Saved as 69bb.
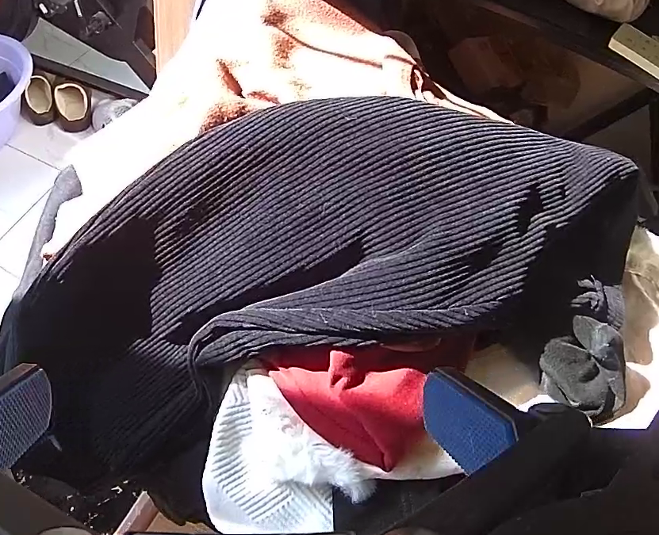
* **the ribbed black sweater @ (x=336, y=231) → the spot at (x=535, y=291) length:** 7.8 inches
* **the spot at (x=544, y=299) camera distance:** 20.9 inches
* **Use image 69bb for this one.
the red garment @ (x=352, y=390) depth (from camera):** 18.7 inches
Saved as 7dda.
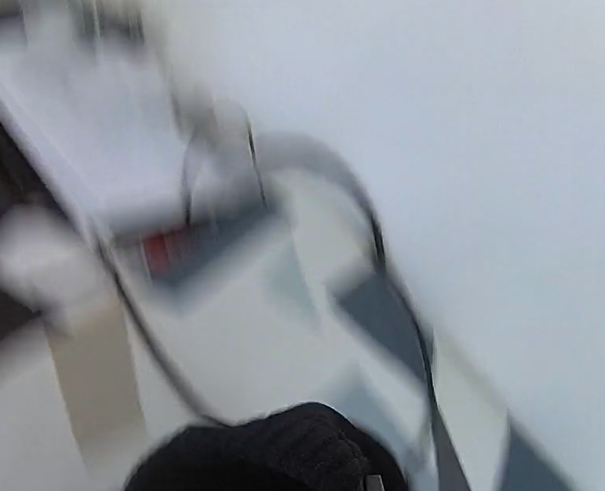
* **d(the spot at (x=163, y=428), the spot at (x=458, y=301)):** 10.8 inches
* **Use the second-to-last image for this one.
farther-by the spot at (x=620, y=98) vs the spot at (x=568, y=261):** 26.0 inches
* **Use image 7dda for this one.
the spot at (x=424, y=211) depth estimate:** 17.7 inches
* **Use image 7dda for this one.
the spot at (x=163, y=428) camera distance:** 10.6 inches
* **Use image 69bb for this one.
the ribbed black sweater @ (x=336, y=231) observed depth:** 19.2 inches
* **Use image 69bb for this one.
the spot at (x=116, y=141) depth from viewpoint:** 21.8 inches
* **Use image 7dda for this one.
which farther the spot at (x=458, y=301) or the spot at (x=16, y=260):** the spot at (x=458, y=301)
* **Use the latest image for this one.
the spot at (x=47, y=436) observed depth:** 9.1 inches
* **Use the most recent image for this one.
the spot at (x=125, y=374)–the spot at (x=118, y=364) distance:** 0.3 inches
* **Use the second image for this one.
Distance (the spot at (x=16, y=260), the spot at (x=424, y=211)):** 11.7 inches
